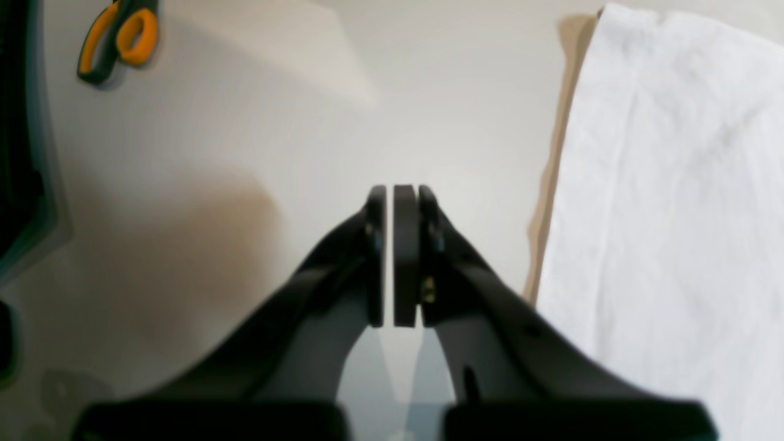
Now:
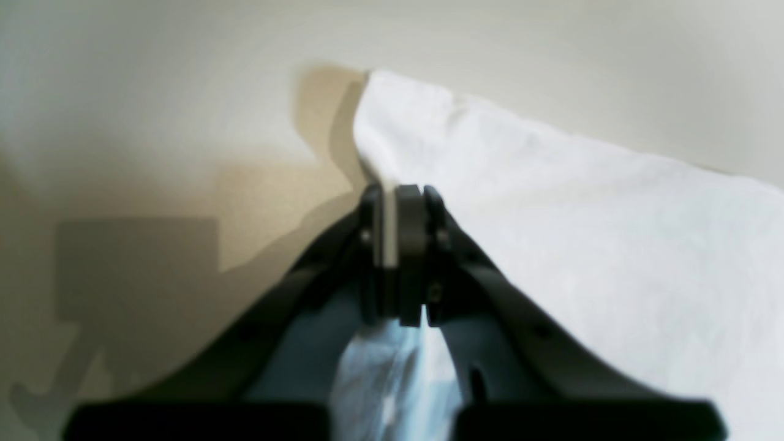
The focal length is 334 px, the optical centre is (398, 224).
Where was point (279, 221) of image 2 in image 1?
[542, 100]
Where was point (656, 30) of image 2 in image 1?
out of view
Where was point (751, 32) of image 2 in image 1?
out of view
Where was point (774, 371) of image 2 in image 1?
out of view
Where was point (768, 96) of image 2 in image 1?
out of view
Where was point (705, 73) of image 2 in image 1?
out of view
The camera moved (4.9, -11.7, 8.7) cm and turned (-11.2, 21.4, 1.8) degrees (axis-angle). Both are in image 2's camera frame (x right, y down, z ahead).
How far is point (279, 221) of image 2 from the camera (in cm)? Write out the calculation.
Same point in image 1: (542, 100)
Lens distortion: small
Without the rotation = (542, 100) rotated by (11.2, -21.4, -1.8) degrees = (411, 30)
Shift in y = 30 - 221 = -191 px
Pixels from centre = 30 - 224 = -194 px
Depth = (focal length · move down - pixels from centre · move ahead) / shift = (334 · (-11.7) - (-194) · 8.7) / (-191) = (-3907.8 - (-1687.8)) / (-191) = -2220 / (-191) = 11.6 cm
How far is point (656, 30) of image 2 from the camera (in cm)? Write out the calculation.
Same point in image 1: out of view, so can't triangulate
Depth ≈ 13.7 cm
